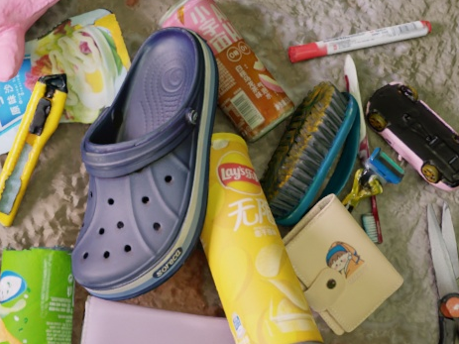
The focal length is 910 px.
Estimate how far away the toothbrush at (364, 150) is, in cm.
88.3
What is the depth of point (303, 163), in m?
0.832
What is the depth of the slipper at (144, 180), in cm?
78.4
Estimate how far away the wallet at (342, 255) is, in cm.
83.7
